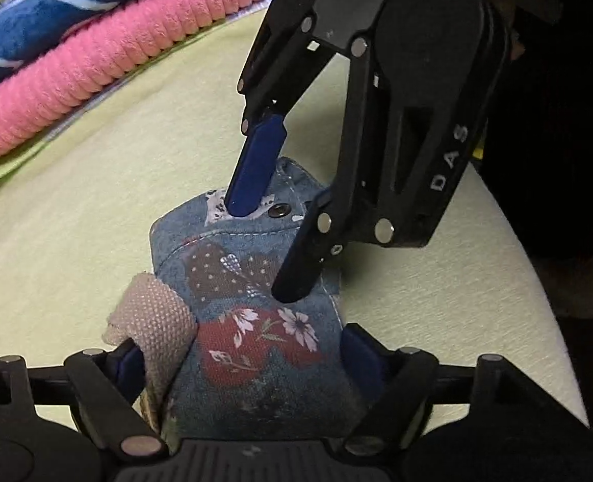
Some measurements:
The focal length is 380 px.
How far apart are the spot at [367, 247] and the spot at [136, 129] in real space, point to point, in cm?
Answer:
Straight line: 26.0 centimeters.
Please report the distance between the lens and the spot at [289, 9]. (in cm)
Answer:
Around 15.7 centimeters.
So how far away from us is the spot at [327, 345] in this picture, in cm?
Answer:
I'd estimate 14.6 centimeters.
What's the distance between the spot at [268, 175] and the spot at [480, 315], in cm?
Answer:
Somewhere around 12.8 centimeters.
